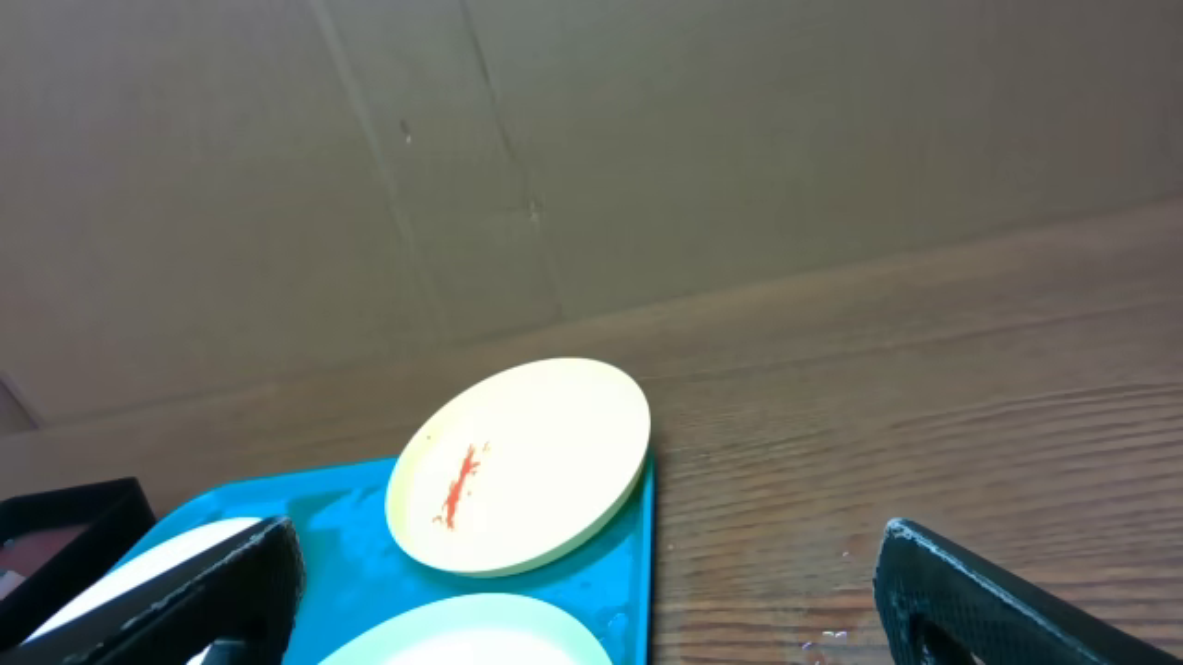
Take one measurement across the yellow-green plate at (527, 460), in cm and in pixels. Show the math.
True size: about 18.2 cm
Edges: (393, 533), (647, 405)
Apparent size = sqrt((647 - 393)^2 + (533 - 405)^2) = 284 px
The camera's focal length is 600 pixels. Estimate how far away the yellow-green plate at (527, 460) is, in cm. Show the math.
Distance from the camera = focal length * true size / apparent size = 600 * 18.2 / 284 = 38.5 cm
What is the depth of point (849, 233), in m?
0.576
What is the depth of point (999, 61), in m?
0.491
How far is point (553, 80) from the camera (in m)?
0.557
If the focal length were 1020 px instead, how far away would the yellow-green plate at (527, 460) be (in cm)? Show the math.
Distance from the camera = focal length * true size / apparent size = 1020 * 18.2 / 284 = 65.4 cm
